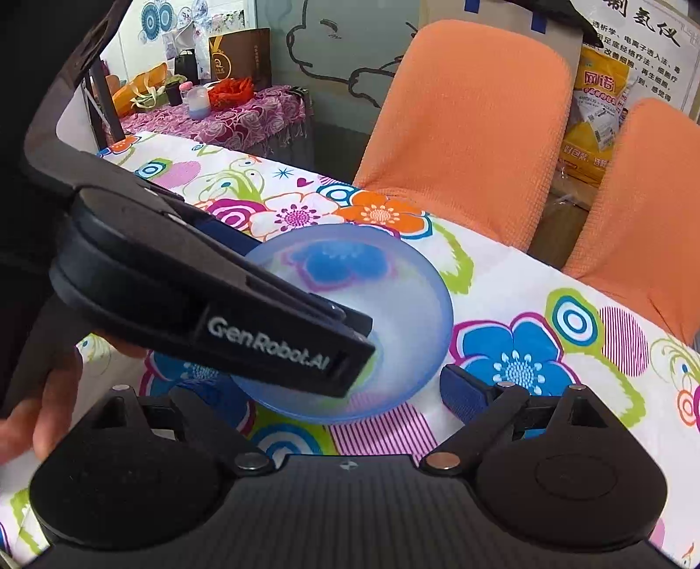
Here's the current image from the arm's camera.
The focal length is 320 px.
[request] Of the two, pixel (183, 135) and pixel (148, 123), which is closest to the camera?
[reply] Closer: pixel (183, 135)
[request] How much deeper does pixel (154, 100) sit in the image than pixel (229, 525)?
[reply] by 1117 millimetres
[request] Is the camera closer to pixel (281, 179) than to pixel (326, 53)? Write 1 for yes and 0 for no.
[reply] 1
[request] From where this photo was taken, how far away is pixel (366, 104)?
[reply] Pixel (366, 104) sits about 1198 millimetres away.
